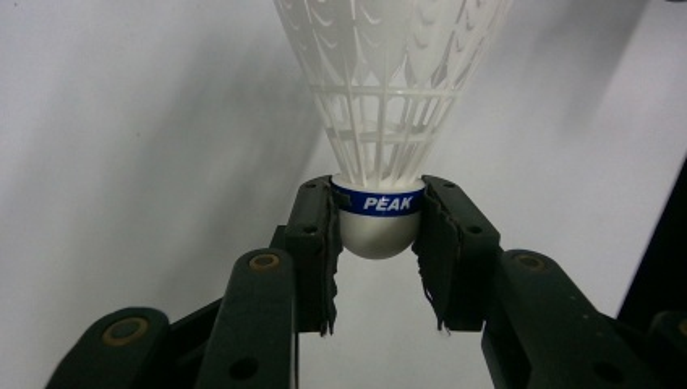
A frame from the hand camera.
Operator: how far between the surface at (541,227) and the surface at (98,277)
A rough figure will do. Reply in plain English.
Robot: approx 215 millimetres
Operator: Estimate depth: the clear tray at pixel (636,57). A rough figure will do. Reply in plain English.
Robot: There isn't a clear tray in this view.
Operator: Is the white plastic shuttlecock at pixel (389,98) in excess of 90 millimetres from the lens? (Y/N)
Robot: N.
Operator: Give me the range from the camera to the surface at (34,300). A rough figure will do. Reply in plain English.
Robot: Looks like 146 millimetres.
